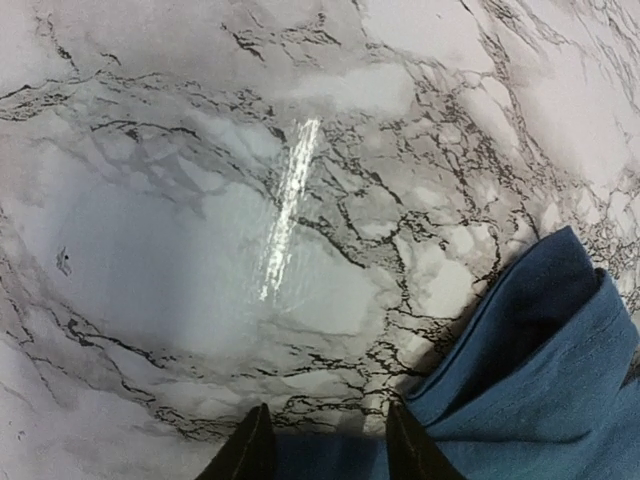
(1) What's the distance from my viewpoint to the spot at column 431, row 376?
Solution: 0.104 metres
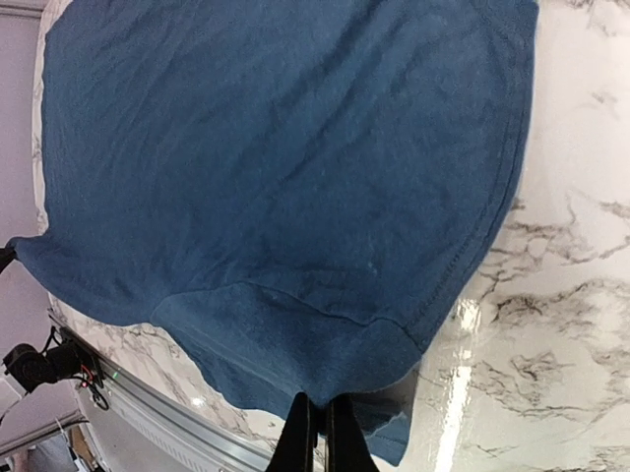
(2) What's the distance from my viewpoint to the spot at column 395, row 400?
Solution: 0.188 metres
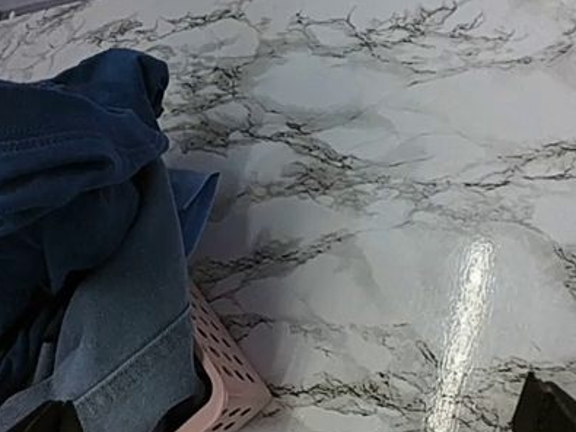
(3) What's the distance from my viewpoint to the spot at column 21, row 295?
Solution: 0.242 metres
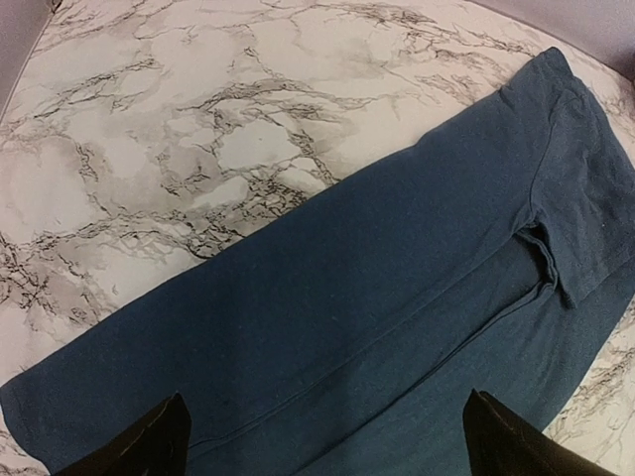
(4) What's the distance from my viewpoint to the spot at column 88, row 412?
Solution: 0.173 metres
